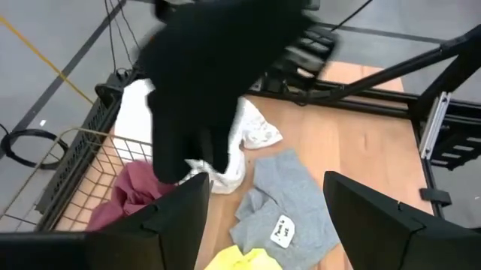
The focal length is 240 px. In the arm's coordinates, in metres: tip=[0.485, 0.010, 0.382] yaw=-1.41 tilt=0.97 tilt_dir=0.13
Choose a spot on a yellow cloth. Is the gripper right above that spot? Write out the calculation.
Yellow cloth: at (252, 259)
Spot straight below the gripper: below the image
Offset right in the image ≈ 0.025 m
Offset up in the image ≈ 0.023 m
Image right, in the arm's axes = (cos(yaw), sin(yaw)) = (cos(-1.41), sin(-1.41)) = (0.160, -0.987)
Image up, in the arm's axes = (-sin(yaw), cos(yaw)) = (0.987, 0.160)
Move = offset right × image right + offset up × image up = 0.025 × (0.160, -0.987) + 0.023 × (0.987, 0.160) = (0.027, -0.021) m
Goal = tip + move = (0.485, 0.010) + (0.027, -0.021) = (0.512, -0.011) m
Distance to move = √(0.027² + (-0.021)²) = 0.034 m
Lined up (within 0.02 m)? 0.034 ≥ 0.02, so no
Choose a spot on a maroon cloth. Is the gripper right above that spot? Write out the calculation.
Maroon cloth: at (139, 188)
Spot straight below the gripper: below the image
Offset right in the image ≈ -0.169 m
Offset up in the image ≈ 0.116 m
Image right, in the arm's axes = (cos(yaw), sin(yaw)) = (cos(-1.41), sin(-1.41)) = (0.160, -0.987)
Image up, in the arm's axes = (-sin(yaw), cos(yaw)) = (0.987, 0.160)
Move = offset right × image right + offset up × image up = -0.169 × (0.160, -0.987) + 0.116 × (0.987, 0.160) = (0.087, 0.185) m
Goal = tip + move = (0.485, 0.010) + (0.087, 0.185) = (0.572, 0.195) m
Distance to move = √(0.087² + 0.185²) = 0.204 m
Lined up (within 0.02 m)? 0.204 ≥ 0.02, so no
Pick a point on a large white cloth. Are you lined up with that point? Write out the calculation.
Large white cloth: at (252, 131)
Spot straight below the gripper: below the image
Offset right in the image ≈ 0.029 m
Offset up in the image ≈ 0.285 m
Image right, in the arm's axes = (cos(yaw), sin(yaw)) = (cos(-1.41), sin(-1.41)) = (0.160, -0.987)
Image up, in the arm's axes = (-sin(yaw), cos(yaw)) = (0.987, 0.160)
Move = offset right × image right + offset up × image up = 0.029 × (0.160, -0.987) + 0.285 × (0.987, 0.160) = (0.286, 0.017) m
Goal = tip + move = (0.485, 0.010) + (0.286, 0.017) = (0.771, 0.027) m
Distance to move = √(0.286² + 0.017²) = 0.287 m
Lined up (within 0.02 m)? 0.287 ≥ 0.02, so no
